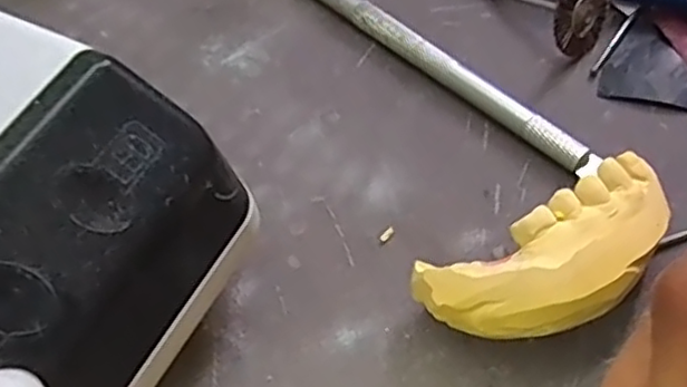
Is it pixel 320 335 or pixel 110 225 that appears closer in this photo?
pixel 110 225

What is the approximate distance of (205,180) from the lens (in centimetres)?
16.1

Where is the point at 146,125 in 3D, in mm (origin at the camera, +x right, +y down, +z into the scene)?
(-38, -13, 155)

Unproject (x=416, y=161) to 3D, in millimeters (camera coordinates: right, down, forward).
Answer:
(21, -9, 211)

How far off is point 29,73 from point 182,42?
0.10m

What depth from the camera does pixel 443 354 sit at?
0.18 meters

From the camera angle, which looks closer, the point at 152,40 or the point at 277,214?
the point at 277,214

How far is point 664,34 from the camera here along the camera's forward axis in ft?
0.71

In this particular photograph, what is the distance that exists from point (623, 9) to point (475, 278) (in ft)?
0.38

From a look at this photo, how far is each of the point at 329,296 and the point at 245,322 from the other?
2.2cm

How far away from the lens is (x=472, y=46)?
230mm

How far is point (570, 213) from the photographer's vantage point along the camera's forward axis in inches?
6.48

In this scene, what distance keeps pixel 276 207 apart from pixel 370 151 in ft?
0.10

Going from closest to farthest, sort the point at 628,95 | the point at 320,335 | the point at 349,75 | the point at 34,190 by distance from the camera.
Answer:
the point at 34,190 → the point at 320,335 → the point at 628,95 → the point at 349,75

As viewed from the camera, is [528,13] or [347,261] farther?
[528,13]

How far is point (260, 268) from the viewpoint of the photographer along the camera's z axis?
20.0cm

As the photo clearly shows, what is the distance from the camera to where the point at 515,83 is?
21.9 centimetres

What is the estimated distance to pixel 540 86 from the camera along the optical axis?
219 mm

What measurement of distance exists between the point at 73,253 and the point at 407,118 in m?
0.11

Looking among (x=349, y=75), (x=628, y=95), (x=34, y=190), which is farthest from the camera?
(x=349, y=75)

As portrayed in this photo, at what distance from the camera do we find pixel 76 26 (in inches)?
10.22

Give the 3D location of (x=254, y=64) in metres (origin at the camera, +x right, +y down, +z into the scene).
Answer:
(-0.026, -0.040, 0.240)
